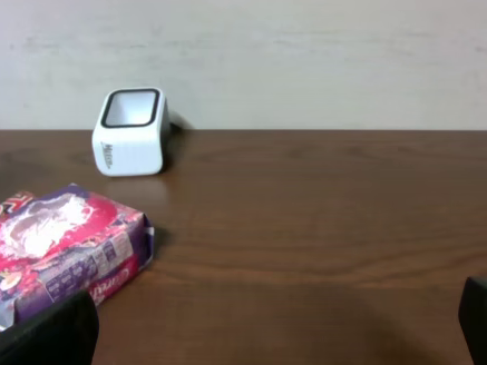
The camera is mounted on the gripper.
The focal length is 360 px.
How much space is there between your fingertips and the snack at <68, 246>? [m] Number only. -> 0.244
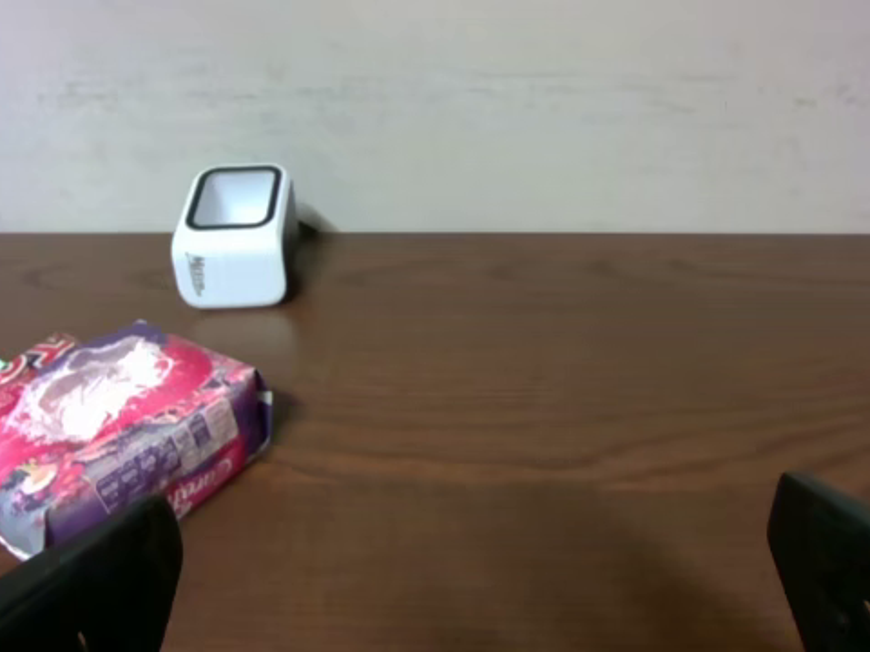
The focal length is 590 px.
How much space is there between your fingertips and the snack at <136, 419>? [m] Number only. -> 0.245
